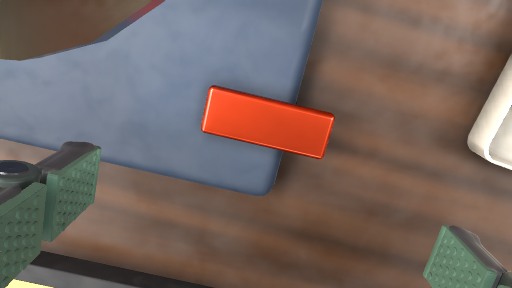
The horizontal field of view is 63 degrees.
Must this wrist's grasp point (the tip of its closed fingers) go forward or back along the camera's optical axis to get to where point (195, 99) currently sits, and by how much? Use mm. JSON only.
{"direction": "forward", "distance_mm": 158}

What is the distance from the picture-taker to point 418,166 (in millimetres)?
368

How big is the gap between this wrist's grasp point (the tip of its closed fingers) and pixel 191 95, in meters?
0.180

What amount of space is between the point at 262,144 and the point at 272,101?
0.035 meters

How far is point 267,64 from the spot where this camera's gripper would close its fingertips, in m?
0.174

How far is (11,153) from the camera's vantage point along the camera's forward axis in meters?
0.372

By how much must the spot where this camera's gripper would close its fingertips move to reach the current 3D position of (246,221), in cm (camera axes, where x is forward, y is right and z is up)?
(21.8, -1.4, -4.4)

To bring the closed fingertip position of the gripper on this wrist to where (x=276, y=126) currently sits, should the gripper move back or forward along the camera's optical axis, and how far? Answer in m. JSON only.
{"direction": "forward", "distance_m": 0.151}

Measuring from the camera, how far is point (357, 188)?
0.375 m

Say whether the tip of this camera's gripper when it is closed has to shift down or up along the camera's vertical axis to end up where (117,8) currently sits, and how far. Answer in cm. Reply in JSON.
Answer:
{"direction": "up", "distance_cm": 5.3}

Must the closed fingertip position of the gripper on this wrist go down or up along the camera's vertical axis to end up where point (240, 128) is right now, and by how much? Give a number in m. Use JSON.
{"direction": "up", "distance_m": 0.040}

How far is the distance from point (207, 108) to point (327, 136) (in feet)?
0.311

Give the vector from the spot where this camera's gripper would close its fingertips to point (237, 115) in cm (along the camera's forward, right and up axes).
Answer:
(14.9, -1.9, 5.0)

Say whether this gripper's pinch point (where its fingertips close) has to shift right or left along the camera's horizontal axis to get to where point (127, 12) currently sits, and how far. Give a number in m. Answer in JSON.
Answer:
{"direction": "left", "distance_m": 0.029}

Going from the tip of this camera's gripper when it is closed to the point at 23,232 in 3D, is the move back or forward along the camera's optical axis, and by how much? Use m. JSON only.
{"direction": "back", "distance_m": 0.053}

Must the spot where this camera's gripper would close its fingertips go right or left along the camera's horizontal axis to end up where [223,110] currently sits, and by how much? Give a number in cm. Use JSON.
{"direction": "left", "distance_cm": 3.0}

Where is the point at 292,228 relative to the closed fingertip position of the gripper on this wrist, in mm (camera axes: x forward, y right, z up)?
(219, 29, -51)

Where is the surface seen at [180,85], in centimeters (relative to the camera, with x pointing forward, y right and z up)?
(32.4, -5.9, 4.6)

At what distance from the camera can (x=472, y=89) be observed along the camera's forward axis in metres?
0.348

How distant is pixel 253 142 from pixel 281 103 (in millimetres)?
37
